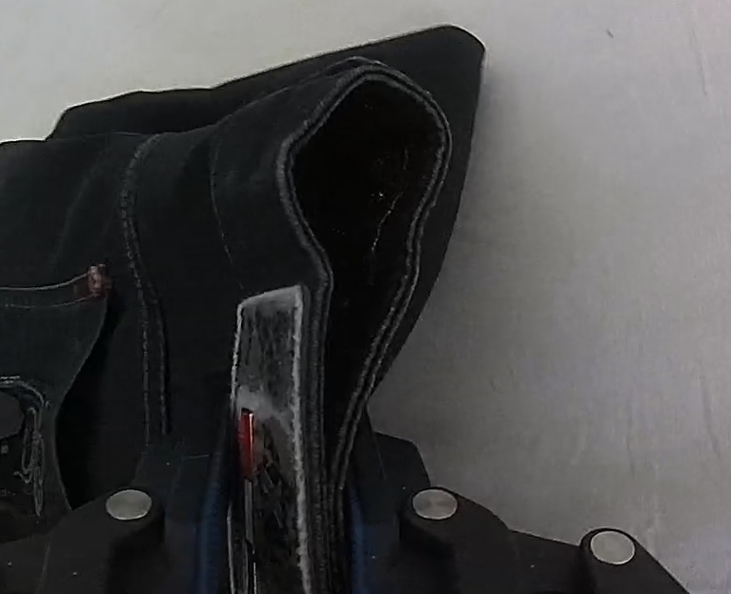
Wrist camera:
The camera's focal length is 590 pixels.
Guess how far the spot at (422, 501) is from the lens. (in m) 0.086 m
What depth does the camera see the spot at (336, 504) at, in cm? 9.2 cm
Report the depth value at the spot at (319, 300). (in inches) 3.9 in
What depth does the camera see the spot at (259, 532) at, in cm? 9.8 cm
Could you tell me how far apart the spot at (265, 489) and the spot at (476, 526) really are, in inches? 1.5 in
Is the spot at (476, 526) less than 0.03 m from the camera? no
